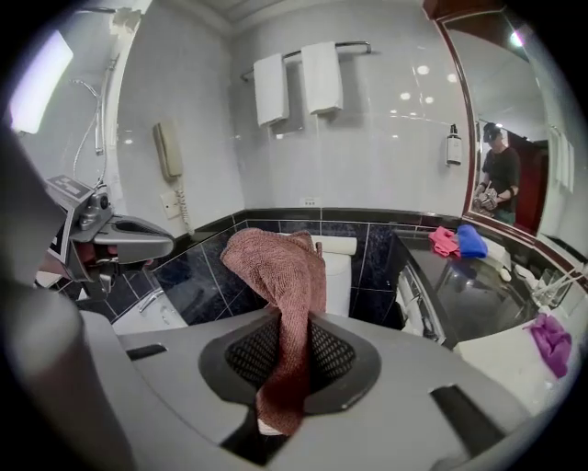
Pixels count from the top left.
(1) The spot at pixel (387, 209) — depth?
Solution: 53.9 cm.
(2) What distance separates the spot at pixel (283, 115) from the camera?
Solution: 43.9 cm.
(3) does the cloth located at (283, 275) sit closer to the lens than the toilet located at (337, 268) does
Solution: Yep.
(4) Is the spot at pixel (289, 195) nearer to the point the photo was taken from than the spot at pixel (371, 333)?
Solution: Nope.
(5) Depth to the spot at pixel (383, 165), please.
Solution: 47.1 cm.
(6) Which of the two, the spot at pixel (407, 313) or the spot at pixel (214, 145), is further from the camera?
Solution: The spot at pixel (214, 145).
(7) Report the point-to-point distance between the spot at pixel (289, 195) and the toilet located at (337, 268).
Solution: 40.8 cm.
